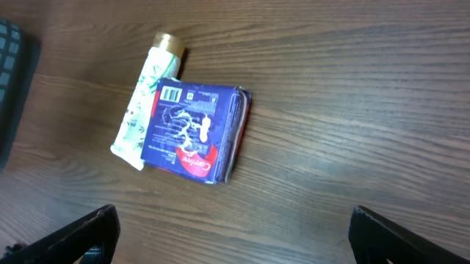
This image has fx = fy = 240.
(1) Give the small barcode's coordinates in the camera frame, in centimetres, with axes x right, y down, z forward.
Solution: -8.2, -4.8, 31.6
(2) Determine the vector, in centimetres, from the camera's origin to the white Pantene bottle, with components along x right, y down, z forward.
Solution: -9.8, -12.0, 35.3
